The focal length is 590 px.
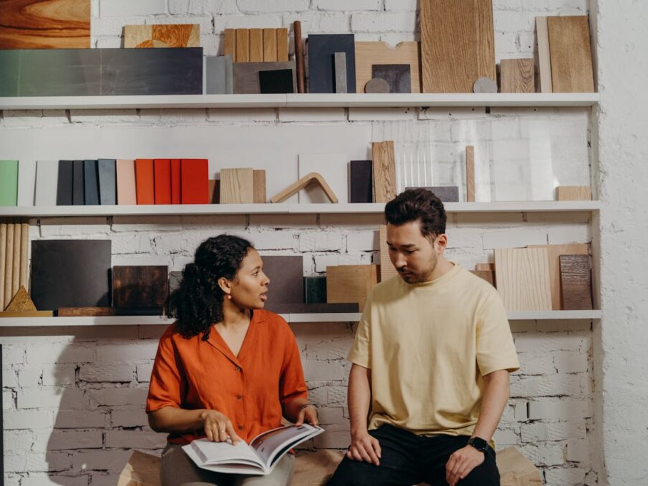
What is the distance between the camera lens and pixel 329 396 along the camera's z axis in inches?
96.3

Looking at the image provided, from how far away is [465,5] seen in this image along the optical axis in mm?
2448

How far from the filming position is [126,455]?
242cm

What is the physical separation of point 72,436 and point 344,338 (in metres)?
1.20

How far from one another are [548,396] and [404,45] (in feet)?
5.14

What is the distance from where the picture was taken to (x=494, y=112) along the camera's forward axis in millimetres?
2496

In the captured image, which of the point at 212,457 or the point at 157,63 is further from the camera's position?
the point at 157,63

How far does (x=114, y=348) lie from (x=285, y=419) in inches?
31.3

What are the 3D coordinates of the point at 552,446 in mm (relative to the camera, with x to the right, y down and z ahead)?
(938, 838, 2460)

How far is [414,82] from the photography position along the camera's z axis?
2.45 metres

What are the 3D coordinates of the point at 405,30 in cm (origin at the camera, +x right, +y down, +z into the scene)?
(34, -89, 250)

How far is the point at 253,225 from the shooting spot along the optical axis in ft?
8.07

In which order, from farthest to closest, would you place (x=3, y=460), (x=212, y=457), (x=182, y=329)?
(x=3, y=460), (x=182, y=329), (x=212, y=457)

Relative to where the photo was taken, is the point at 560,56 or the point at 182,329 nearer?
the point at 182,329

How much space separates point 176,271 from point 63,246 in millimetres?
468

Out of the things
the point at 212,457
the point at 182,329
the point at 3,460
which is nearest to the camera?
the point at 212,457

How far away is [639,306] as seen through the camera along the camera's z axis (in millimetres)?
2394

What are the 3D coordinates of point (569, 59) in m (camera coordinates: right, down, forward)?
(1.00, -0.75, 2.44)

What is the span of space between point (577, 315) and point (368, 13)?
4.90 feet

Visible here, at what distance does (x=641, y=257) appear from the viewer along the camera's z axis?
2.40 meters

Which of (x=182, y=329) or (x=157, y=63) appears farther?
(x=157, y=63)

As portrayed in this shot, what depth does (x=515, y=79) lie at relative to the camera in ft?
7.98

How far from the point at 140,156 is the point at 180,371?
3.27 feet
